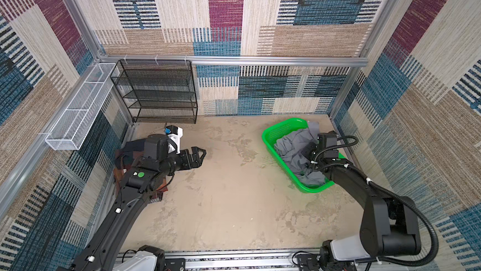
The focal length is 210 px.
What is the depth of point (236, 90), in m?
1.141
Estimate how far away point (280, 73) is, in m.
1.072
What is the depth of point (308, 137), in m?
0.957
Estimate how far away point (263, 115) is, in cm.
127.5
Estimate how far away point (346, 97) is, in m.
1.142
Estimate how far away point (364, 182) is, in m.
0.533
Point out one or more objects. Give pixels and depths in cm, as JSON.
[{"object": "black wire shelf rack", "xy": [171, 97], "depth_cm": 116.8}]
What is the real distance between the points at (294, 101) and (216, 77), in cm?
47.5
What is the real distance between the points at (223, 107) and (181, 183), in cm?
50.2
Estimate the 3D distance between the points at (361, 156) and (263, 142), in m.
0.487
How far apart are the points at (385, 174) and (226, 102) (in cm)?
81.8
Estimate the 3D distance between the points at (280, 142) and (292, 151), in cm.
6.5
